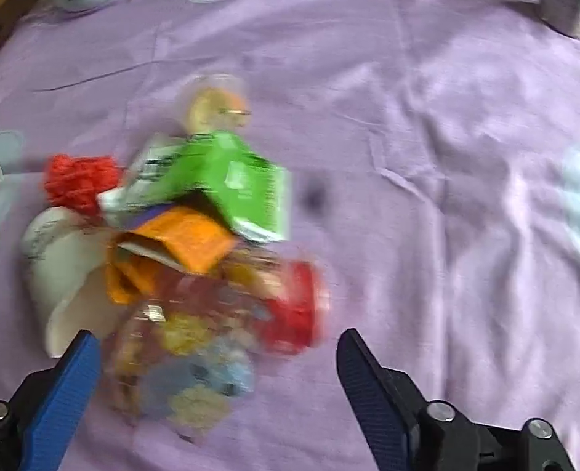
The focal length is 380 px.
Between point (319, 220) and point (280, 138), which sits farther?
point (280, 138)

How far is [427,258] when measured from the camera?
21.7 centimetres

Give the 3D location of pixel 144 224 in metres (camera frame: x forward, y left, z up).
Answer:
(0.148, 0.060, 0.005)

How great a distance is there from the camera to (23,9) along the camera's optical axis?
1.287m

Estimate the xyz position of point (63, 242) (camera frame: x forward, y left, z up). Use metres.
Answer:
(0.201, 0.137, -0.005)

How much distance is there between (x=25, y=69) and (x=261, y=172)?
0.382m

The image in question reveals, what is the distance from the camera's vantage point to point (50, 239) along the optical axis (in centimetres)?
20.5

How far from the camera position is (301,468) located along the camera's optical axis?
174 millimetres

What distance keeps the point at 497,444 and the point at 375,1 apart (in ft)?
1.275

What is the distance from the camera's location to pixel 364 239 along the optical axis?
227 mm

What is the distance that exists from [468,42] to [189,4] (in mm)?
303

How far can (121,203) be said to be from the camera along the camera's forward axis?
0.573 ft

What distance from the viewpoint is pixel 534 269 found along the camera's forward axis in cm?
20.6

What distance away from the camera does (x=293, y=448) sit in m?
0.179

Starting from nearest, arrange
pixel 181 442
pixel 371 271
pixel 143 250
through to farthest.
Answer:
pixel 143 250 → pixel 181 442 → pixel 371 271

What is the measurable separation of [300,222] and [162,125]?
142 millimetres

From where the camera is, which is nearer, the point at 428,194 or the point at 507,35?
the point at 428,194

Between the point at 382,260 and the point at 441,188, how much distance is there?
6.6cm

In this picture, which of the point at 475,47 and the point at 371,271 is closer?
the point at 371,271

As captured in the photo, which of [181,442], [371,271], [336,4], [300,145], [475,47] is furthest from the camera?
[336,4]

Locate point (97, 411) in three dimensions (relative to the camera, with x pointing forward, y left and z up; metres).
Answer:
(0.192, 0.113, -0.109)

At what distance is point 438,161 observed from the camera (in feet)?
0.803

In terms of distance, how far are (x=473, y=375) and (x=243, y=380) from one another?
0.425 ft
